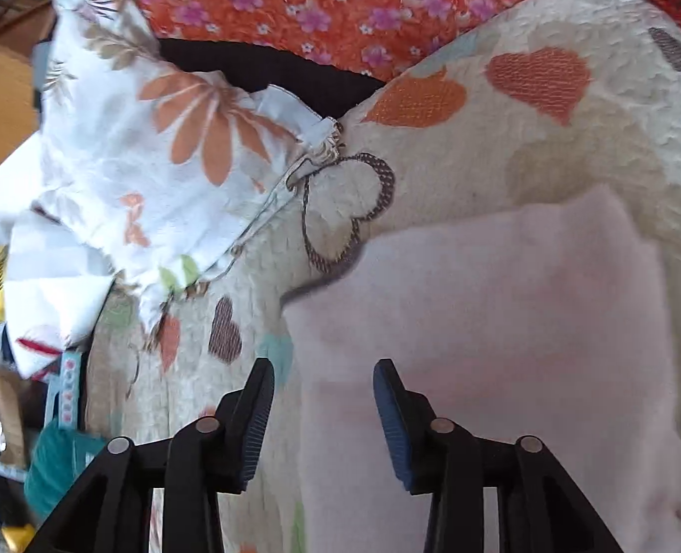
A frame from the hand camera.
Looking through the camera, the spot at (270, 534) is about 18.7 cm away.
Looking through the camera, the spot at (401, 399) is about 9.2 cm away.
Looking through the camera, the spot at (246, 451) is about 6.8 cm away.
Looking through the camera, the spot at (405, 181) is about 21.4 cm away.
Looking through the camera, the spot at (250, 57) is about 26.1 cm away.
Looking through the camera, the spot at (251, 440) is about 7.5 cm away.
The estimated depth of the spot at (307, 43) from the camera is 26.0 cm.
